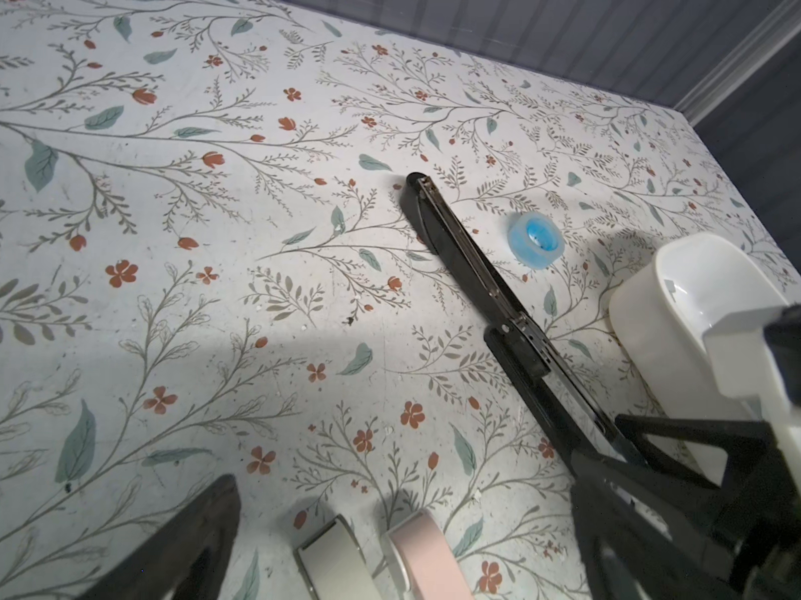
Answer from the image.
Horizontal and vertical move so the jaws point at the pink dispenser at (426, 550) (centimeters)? right 1.2cm; down 9.2cm
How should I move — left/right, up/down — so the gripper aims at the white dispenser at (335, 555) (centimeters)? left 3.1cm; down 8.1cm
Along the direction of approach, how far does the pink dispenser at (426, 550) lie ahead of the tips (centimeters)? 3.6cm
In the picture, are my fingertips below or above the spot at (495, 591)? above
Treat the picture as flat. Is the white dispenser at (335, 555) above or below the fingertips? below
